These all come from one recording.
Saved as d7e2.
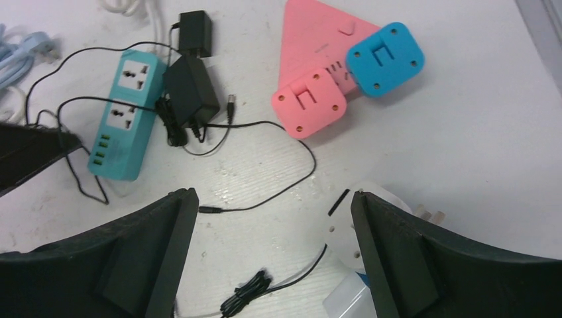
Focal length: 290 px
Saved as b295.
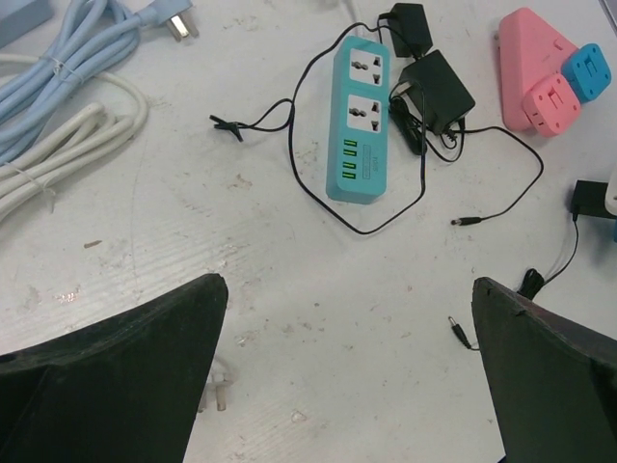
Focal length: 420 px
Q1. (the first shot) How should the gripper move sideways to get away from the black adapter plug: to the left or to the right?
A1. right

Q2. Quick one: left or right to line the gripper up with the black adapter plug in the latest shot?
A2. right

